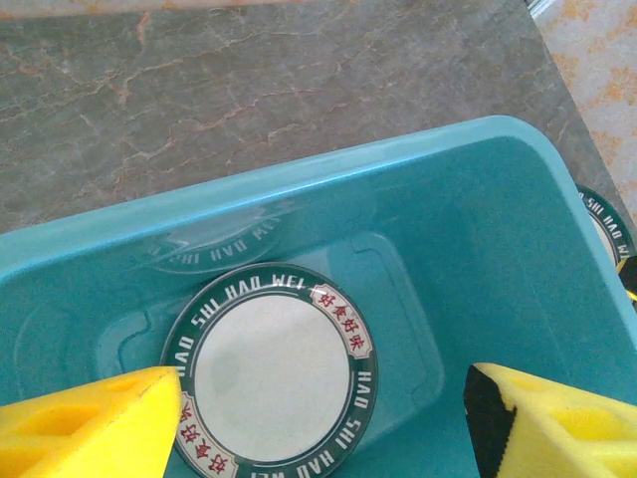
### On screen, must the plate at (271, 349) move down or up to reach the plastic bin at (454, 229)?
Up.

### On which side of the gripper's jaws does the plate at (271, 349) appear in the photo, left or right?
Left.

### Which side of the plastic bin at (454, 229) is the plate at (271, 349) on in the image, left or right?
Left.

### Is 43 cm of forward travel enough to carry the fingertips beyond the point where they line up with the plastic bin at (454, 229)?
Yes.

